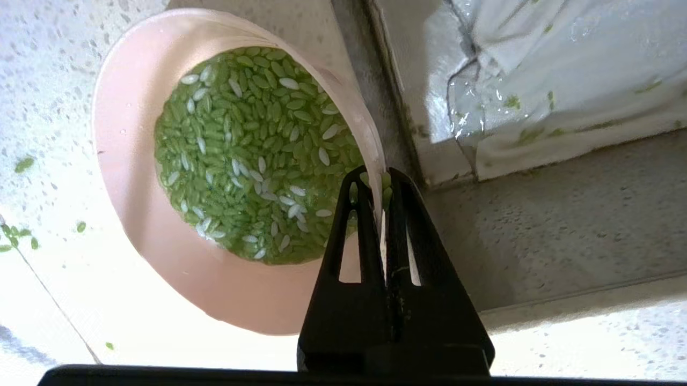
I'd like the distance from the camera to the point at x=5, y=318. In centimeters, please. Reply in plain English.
The point at x=5, y=318 sits 25.5 cm from the camera.
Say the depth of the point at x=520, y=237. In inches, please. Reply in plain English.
The point at x=520, y=237 sits 11.2 in from the camera.
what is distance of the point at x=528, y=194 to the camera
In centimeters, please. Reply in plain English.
The point at x=528, y=194 appears at a camera distance of 33.6 cm.
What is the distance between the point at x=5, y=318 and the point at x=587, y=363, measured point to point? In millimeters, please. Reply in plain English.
The distance of the point at x=5, y=318 from the point at x=587, y=363 is about 416 mm.
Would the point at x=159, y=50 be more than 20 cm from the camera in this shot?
No
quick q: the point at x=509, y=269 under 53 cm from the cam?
Yes
